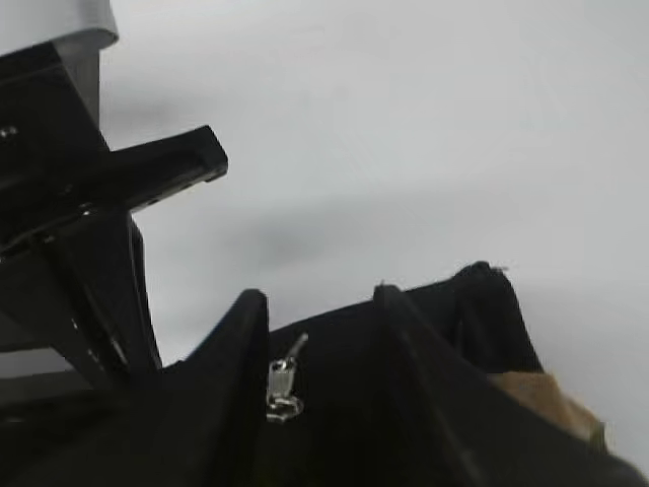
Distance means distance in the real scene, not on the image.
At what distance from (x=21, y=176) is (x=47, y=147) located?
1.4 centimetres

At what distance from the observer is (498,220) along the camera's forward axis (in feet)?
1.274

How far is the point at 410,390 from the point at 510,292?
29.5 cm

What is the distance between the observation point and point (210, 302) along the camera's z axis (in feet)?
1.274

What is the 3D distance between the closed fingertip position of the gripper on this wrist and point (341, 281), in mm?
263

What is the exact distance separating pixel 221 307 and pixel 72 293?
19.7 cm

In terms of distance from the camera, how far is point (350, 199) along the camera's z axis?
0.410m

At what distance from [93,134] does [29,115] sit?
0.023 meters

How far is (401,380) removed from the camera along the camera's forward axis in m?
0.091

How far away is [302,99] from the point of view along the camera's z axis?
45.3 centimetres

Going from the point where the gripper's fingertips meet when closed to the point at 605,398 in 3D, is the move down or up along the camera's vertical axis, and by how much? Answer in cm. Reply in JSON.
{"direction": "down", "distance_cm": 8.9}

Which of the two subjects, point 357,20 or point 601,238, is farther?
point 357,20

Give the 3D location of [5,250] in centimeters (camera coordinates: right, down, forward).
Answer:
(-11.7, 0.9, 18.2)

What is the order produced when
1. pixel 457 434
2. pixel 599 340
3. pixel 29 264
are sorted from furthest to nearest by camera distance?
pixel 599 340 > pixel 29 264 > pixel 457 434

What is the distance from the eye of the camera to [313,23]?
1.595 feet

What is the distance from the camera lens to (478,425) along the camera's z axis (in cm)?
6.7

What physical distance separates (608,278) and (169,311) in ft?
1.076

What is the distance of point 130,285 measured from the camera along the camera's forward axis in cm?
20.5

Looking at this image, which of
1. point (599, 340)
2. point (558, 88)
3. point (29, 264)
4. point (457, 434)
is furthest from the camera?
point (558, 88)

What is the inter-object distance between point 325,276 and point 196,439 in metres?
0.324

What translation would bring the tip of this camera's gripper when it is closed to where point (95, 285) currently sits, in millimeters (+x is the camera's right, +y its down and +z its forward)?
(-90, -2, 76)

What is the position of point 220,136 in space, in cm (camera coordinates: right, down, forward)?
(-9.6, -7.9, 44.7)

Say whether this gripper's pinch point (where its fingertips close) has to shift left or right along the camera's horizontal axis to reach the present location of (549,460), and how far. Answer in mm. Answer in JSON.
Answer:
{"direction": "right", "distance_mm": 27}

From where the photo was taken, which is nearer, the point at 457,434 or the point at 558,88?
the point at 457,434

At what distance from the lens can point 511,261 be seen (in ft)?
1.229

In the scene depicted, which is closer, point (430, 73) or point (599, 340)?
point (599, 340)

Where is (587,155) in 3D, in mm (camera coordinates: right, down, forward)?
(208, -55, 400)
